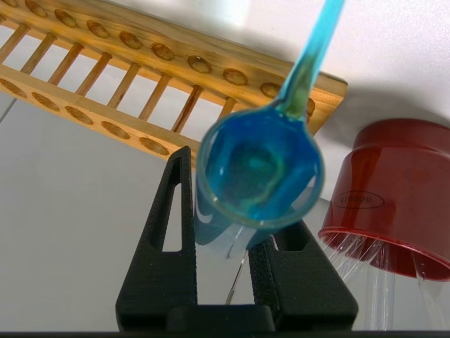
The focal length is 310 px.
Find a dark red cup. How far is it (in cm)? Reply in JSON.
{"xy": [398, 199], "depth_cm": 18.4}
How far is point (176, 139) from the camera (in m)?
0.19
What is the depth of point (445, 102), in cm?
18.5
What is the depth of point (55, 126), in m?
0.44
